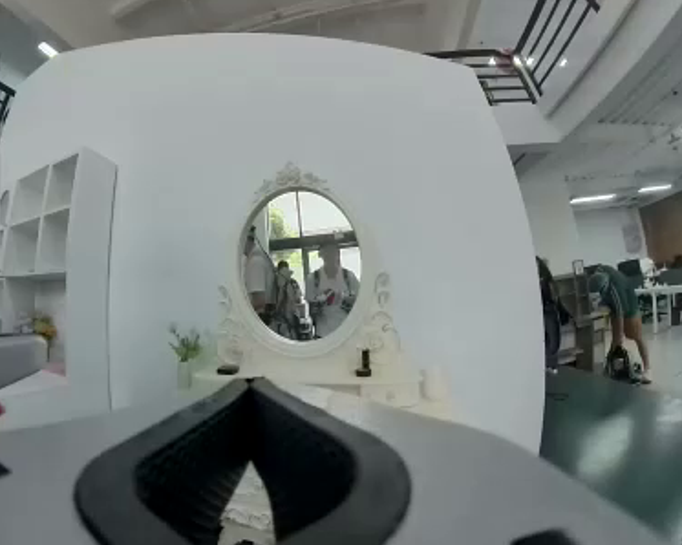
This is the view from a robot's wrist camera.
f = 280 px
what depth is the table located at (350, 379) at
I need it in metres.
0.86
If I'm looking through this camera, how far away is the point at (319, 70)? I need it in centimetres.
109
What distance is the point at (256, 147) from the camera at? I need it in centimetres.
103
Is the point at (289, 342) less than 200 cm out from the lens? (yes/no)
Yes
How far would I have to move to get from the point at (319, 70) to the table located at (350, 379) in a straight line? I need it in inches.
50
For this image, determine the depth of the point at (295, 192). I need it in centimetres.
103
